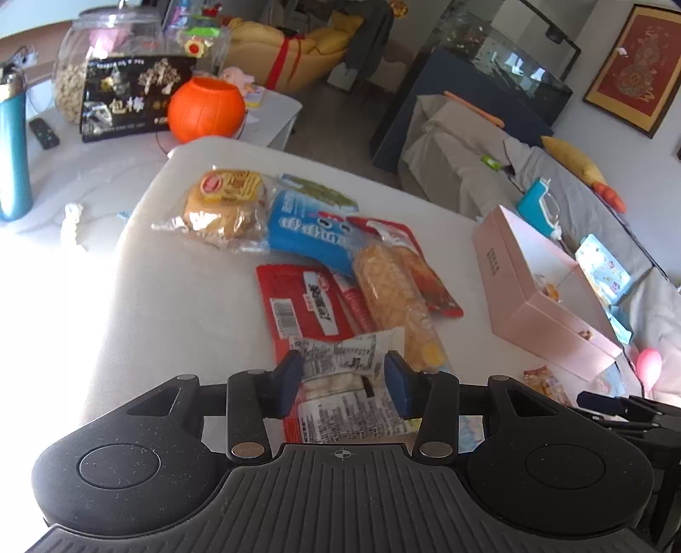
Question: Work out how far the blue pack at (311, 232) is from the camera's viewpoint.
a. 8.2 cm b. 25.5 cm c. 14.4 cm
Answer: b

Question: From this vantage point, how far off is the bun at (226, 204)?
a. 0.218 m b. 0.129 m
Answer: a

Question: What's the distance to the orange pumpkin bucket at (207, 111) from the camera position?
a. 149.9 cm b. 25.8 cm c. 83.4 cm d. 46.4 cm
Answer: d

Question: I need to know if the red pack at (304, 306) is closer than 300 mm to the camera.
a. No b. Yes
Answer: b

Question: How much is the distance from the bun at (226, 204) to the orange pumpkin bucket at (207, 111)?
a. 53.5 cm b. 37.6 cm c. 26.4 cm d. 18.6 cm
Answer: b

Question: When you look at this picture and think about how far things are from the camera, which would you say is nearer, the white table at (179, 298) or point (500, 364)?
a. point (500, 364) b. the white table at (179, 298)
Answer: b

